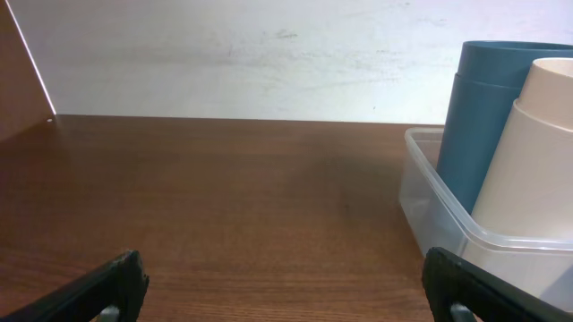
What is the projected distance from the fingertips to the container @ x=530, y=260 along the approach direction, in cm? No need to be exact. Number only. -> 9
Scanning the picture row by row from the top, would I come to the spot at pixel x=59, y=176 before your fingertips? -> yes
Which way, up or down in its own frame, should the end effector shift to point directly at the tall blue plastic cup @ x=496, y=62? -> up
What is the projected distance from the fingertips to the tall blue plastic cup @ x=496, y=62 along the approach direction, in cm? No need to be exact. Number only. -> 19
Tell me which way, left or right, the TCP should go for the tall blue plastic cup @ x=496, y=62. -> right
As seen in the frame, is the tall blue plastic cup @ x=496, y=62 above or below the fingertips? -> above
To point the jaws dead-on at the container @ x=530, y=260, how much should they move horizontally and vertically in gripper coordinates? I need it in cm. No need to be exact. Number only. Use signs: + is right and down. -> [18, 9]
